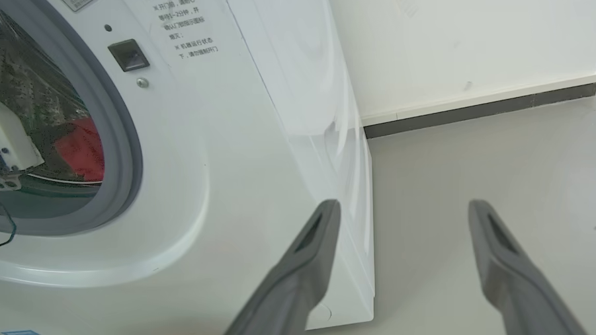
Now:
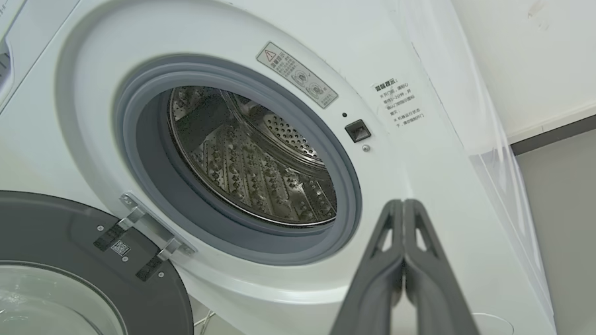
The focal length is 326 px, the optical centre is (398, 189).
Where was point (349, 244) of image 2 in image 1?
[125, 215]
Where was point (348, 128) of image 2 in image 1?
[113, 49]
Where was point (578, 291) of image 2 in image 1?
[402, 274]
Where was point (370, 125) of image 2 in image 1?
[146, 51]
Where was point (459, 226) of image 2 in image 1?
[269, 200]
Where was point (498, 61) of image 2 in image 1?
[361, 37]
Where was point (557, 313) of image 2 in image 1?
[381, 295]
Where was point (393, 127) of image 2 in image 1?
[174, 58]
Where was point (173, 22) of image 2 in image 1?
out of view
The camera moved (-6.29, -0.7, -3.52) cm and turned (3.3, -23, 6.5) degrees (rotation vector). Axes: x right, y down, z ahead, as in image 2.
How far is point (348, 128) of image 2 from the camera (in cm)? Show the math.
In image 1: (113, 49)
Lens distortion: too large to triangulate
Depth by eye ~ 35.7 cm
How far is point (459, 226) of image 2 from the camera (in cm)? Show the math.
In image 1: (269, 200)
Lens distortion: small
Without the rotation = (269, 200) rotated by (-3.3, 23, -6.5) degrees = (408, 224)
Disparity in x = 408 - 459 = -51 px
Pixels from centre = 408 - 398 = 10 px
Depth = (focal length * move right - pixels from centre * move ahead) / disparity = (326 * (-6.29) - 10 * (-3.52)) / (-51) = (-2050.54 - (-35.2)) / (-51) = -2015.34 / (-51) = 39.5 cm
